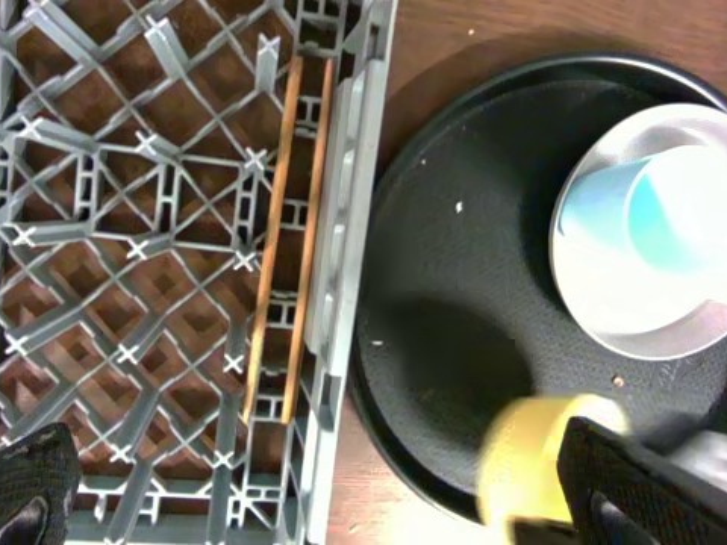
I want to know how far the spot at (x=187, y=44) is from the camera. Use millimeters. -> Close to 308 millimeters.
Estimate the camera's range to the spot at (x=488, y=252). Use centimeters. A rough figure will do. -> Looks like 37 centimeters.
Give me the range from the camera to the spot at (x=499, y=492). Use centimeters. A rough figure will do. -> 30 centimeters, roughly.
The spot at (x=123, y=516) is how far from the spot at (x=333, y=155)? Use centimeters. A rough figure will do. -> About 26 centimeters, straight-line.
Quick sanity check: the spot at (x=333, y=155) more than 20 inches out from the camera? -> No.
